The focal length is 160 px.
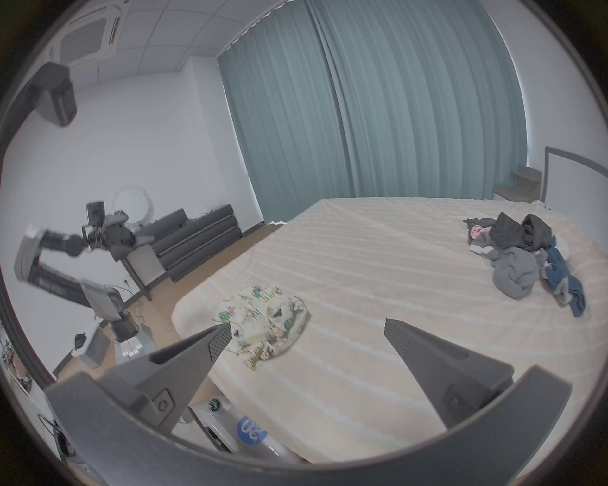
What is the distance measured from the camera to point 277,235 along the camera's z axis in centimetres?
104.8

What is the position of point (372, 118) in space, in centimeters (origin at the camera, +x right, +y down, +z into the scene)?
(61.8, -111.9, 118.2)

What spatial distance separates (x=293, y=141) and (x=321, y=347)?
79.08 inches

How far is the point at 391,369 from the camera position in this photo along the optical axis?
0.259m

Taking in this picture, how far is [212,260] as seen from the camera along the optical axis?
2.002 meters

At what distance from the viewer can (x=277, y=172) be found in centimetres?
211.1

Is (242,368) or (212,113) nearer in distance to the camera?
(242,368)

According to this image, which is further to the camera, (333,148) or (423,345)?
(333,148)

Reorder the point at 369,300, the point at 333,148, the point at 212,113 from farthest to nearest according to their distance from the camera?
the point at 212,113 > the point at 333,148 > the point at 369,300

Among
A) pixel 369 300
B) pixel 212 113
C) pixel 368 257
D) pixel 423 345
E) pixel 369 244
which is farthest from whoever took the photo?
pixel 212 113

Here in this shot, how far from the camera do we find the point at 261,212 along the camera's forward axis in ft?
8.933

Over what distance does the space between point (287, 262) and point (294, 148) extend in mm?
1610

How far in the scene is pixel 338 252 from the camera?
0.702 m

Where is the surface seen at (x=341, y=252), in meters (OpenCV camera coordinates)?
(0.164, 0.038, 0.696)

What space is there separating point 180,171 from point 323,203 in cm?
188.3

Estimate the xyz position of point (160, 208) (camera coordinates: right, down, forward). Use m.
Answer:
(-1.800, -0.438, 1.634)

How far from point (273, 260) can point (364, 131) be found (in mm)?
1414

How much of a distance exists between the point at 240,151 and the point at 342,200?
6.122ft

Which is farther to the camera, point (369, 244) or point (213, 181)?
point (213, 181)

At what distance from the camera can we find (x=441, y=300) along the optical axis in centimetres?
35.4

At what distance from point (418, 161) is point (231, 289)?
1665mm

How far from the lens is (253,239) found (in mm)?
2375

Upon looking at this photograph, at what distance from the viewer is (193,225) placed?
1830mm
